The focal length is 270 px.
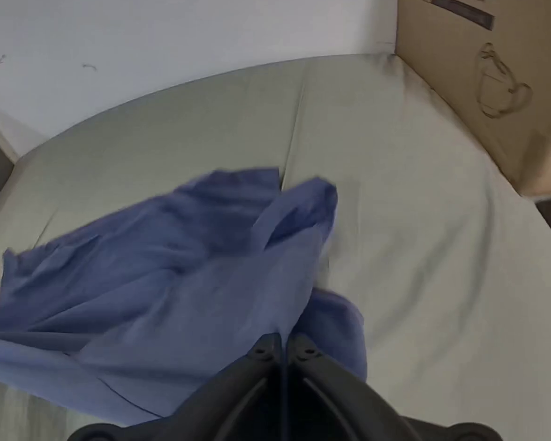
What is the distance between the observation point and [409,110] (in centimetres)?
44.0

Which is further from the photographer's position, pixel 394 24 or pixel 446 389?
pixel 394 24

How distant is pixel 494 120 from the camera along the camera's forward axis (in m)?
0.32

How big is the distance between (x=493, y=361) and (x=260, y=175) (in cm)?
37.1

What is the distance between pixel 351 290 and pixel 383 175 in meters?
0.17

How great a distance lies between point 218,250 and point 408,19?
28.22 inches

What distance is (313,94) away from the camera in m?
0.51

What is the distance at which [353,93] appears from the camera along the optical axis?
0.50m

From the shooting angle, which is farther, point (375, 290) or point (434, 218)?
point (434, 218)

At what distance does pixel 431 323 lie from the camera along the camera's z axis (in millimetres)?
223

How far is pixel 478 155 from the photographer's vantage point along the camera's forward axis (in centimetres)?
34.9

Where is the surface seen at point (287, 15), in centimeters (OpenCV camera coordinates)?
(2.8, -54.4, 57.1)

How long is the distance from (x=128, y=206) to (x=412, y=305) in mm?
424

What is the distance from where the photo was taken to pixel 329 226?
0.994 feet

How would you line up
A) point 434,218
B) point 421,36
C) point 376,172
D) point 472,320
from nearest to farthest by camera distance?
point 472,320
point 434,218
point 376,172
point 421,36

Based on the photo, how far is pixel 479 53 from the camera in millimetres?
308

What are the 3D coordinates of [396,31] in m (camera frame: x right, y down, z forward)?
(0.342, -0.545, 0.586)

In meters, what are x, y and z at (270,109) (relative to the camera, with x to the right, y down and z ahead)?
(-0.010, -0.217, 0.494)

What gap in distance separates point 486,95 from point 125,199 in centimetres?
64.3

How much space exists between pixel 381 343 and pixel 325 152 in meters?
0.28

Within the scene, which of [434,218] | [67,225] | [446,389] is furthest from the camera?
[67,225]

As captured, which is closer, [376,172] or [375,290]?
[375,290]

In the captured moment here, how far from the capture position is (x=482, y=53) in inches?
11.85
